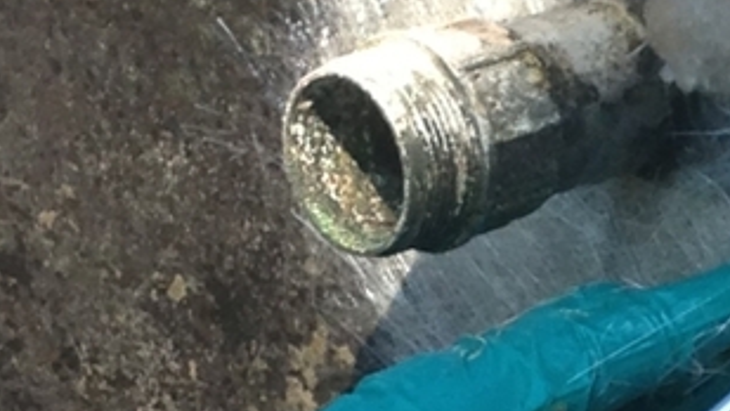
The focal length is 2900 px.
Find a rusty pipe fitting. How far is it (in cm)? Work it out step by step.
Pixel: (471, 126)
Edge pixels: (291, 178), (655, 69)
Size in the image = sqrt((655 - 291)^2 + (178 - 69)^2) = 380 px
Real size ≈ 9.3 cm
Distance = focal length * real size / size in the image = 2900 * 9.3 / 380 = 71.0 cm
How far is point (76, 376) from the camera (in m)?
0.929
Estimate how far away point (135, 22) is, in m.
0.853
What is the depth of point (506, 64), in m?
0.707
